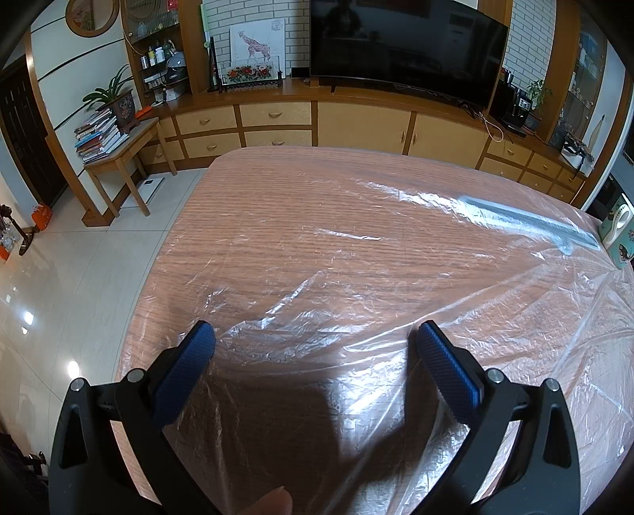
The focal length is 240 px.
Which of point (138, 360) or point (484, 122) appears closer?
point (138, 360)

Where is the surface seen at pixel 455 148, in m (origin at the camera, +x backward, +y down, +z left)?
(-1.279, -0.726, -0.914)

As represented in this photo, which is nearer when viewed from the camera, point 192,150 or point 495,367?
point 495,367

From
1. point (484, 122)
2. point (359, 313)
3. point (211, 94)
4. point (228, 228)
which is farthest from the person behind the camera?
point (211, 94)

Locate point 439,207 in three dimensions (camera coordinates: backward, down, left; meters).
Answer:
(-0.163, -0.039, -0.093)

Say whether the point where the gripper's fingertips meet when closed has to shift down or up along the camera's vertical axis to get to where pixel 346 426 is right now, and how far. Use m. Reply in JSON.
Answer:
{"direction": "down", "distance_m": 0.037}

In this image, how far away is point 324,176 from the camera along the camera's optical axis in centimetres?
18.0

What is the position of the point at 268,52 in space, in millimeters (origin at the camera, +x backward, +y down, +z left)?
(-1193, -1418, 319)

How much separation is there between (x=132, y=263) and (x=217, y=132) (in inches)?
37.07

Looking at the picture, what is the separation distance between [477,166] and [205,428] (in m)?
1.89

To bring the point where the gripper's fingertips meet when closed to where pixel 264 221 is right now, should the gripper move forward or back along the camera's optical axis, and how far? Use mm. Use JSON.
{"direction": "forward", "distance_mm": 22}

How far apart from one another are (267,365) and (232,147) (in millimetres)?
1604

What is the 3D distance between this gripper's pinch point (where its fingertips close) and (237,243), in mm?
65

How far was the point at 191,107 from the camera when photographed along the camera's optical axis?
45.68 inches

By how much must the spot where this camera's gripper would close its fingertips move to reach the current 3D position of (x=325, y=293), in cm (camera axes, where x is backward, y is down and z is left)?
(0.7, -1.8, -0.6)

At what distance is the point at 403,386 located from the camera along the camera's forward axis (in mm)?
95

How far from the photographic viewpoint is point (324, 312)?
0.386ft

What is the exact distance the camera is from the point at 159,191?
4.535 ft

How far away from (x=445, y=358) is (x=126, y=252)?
1.52 m

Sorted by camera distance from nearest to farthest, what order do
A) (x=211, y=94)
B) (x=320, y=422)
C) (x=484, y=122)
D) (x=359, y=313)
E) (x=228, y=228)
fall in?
(x=320, y=422)
(x=359, y=313)
(x=228, y=228)
(x=484, y=122)
(x=211, y=94)

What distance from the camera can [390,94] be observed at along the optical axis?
3.934 ft

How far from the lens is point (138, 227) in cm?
120.0

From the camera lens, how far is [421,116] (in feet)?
3.78

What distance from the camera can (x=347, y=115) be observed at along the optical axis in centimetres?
121.1

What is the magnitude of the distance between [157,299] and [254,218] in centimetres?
8.0

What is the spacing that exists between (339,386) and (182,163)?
6.078 ft

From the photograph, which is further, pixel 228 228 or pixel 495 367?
pixel 228 228
